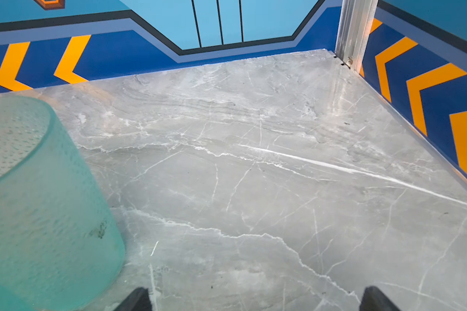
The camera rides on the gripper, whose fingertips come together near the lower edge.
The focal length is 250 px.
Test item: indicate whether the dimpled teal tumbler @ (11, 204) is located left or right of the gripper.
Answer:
Left.
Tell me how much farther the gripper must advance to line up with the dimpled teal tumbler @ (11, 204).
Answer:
0.8 in.
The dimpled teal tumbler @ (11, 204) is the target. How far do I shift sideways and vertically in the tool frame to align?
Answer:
3.9 in left / 1.1 in up.
